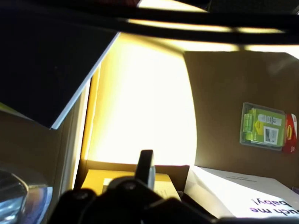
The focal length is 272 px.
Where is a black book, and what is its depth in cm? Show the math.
Position in the image: (29, 74)
Opposite edges: (3, 103), (29, 16)
Size in the image = √((29 - 3)² + (103 - 16)²) = 91 px
Actual size ≈ 9.0 cm
Depth = focal length × actual size / size in the image = 272 × 9.0 / 91 = 26.9 cm
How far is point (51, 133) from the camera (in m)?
0.292
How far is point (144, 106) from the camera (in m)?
0.576
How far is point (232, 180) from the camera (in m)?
0.571
